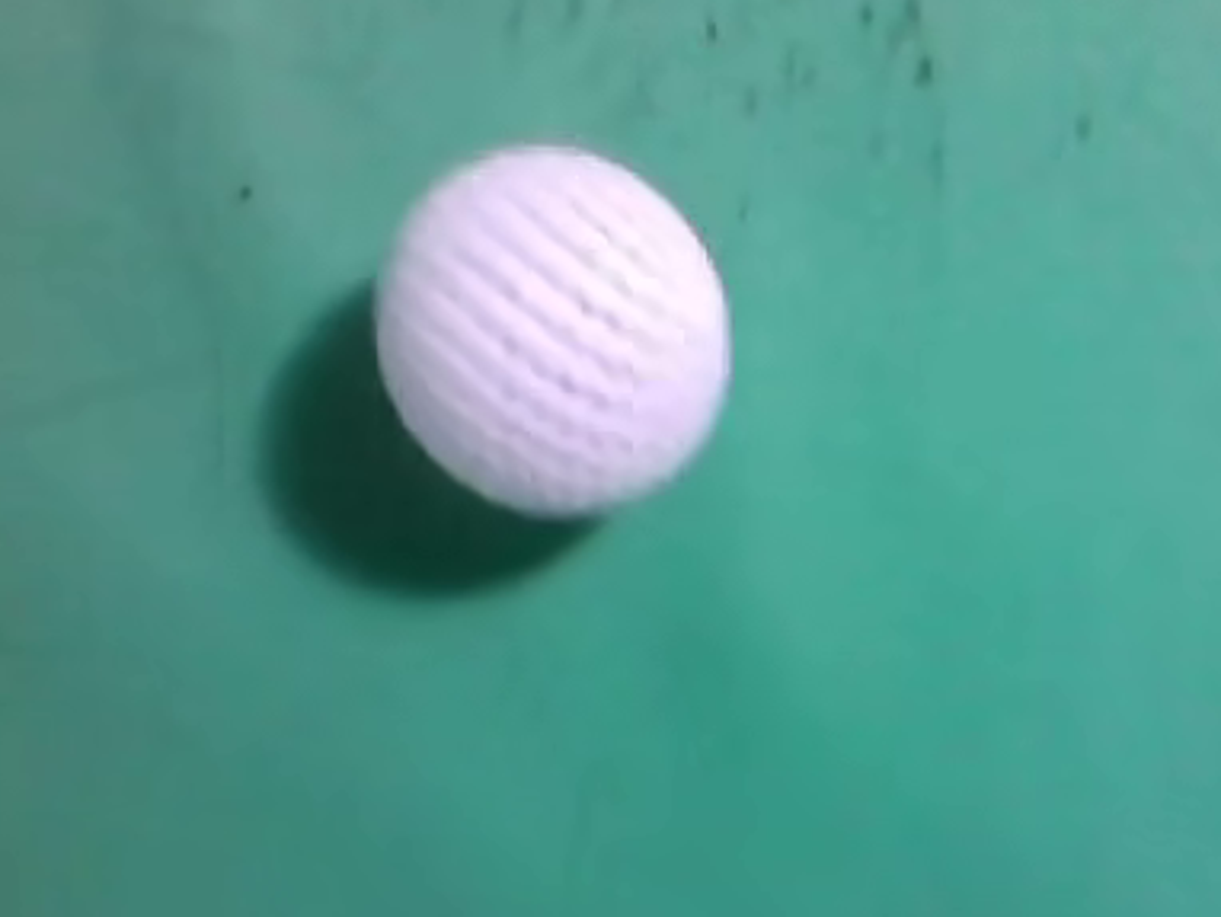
Operator: What would you say the width of the white dimpled ball is?
Robot: Best guess: 39 mm.
Operator: At what distance from the camera does the white dimpled ball appear?
Robot: 162 mm.
